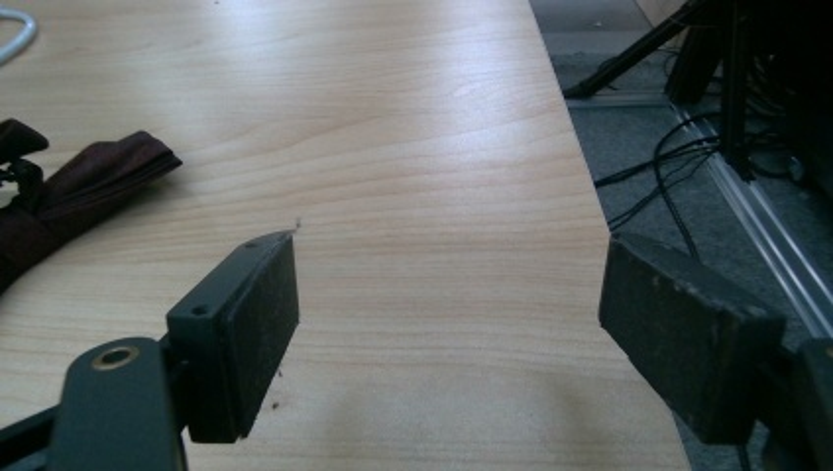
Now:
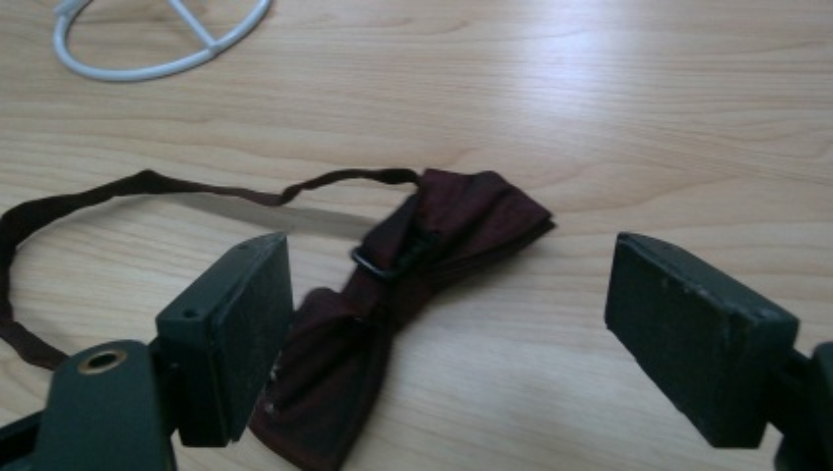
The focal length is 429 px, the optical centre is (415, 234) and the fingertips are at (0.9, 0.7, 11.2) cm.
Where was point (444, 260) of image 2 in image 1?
[64, 197]
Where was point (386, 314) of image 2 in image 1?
out of view
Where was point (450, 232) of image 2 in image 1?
[80, 178]
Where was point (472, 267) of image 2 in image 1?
[91, 203]
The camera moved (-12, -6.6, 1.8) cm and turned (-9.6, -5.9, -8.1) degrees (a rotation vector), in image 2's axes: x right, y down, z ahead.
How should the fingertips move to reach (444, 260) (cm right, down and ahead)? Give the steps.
Same point in image 1: (64, 197)
Lens distortion: small
With the camera's turn undone = (64, 197) rotated by (9.6, 5.9, 8.1) degrees = (134, 84)
Shift in x = 134 - 444 = -310 px
Pixels from centre = 134 - 415 = -281 px
Depth = (focal length * move right - pixels from centre * move ahead) / shift = (429 * (-12) - (-281) * 1.8) / (-310) = (-5148 - (-505.8)) / (-310) = -4642.2 / (-310) = 15.0 cm
Right of the camera = (x - centre x) * depth / focal length = (444 - 415) * 15.0 / 429 = 1.0 cm
Down from the camera = (y - centre y) * depth / focal length = (260 - 234) * 15.0 / 429 = 0.9 cm
From the fingertips = (right, down, depth) - fingertips = (1.0, 0.9, 15.0) - (0.9, 0.7, 11.2) = (0.1, 0.2, 3.8) cm
Between the fingers? no
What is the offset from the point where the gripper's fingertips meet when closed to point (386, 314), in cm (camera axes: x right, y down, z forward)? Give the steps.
Same point in image 1: out of view, so can't triangulate
Depth by eye ~ 14.2 cm
Right of the camera = (x - centre x) * depth / focal length = (386 - 415) * 14.2 / 429 = -1.0 cm
Down from the camera = (y - centre y) * depth / focal length = (314 - 234) * 14.2 / 429 = 2.6 cm
From the fingertips = (right, down, depth) - fingertips = (-1.0, 2.6, 14.2) - (0.9, 0.7, 11.2) = (-1.9, 1.9, 3.0) cm
Between the fingers? no
